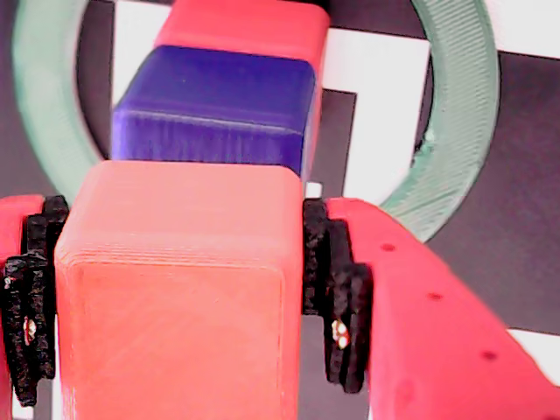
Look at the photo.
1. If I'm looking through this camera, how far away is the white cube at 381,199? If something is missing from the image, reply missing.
missing
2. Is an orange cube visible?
yes
